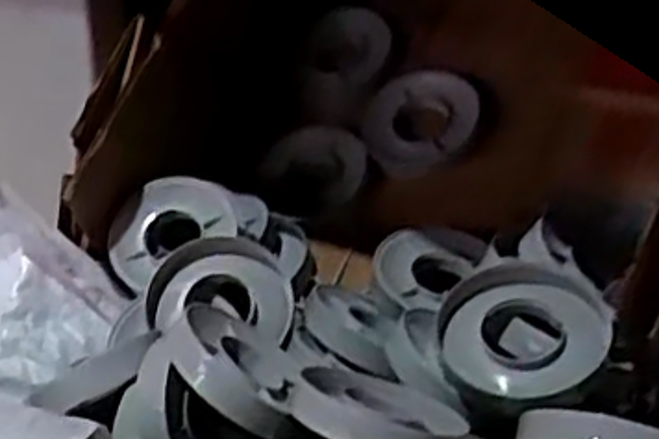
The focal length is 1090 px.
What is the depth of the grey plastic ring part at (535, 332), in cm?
102.3
